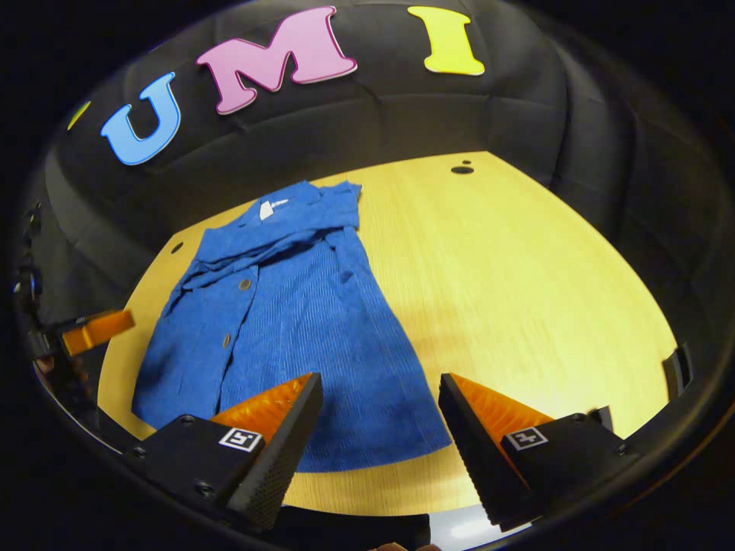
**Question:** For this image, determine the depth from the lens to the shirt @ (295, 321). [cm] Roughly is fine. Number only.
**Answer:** 28

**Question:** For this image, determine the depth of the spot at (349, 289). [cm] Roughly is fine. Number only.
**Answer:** 29

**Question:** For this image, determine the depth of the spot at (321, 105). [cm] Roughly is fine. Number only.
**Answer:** 45

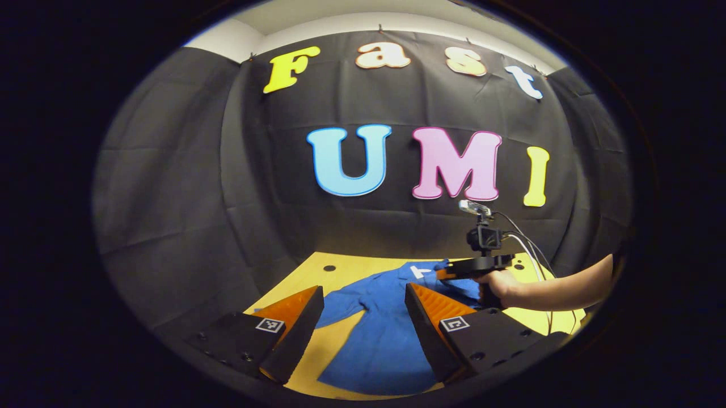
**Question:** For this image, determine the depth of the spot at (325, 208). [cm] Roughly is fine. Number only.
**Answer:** 72

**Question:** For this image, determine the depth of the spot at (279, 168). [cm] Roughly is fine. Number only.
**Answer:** 70

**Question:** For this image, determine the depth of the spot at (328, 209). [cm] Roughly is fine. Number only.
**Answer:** 72

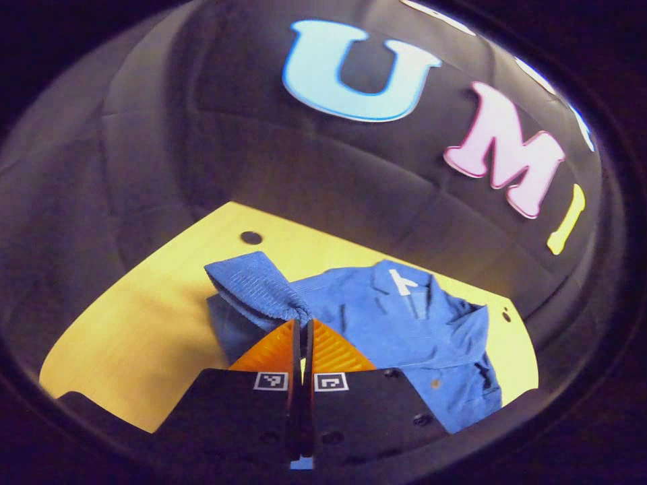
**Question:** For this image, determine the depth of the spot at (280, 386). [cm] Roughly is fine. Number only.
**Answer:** 6

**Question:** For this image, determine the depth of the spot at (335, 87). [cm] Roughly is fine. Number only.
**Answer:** 27

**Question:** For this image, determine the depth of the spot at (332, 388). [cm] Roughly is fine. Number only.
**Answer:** 6

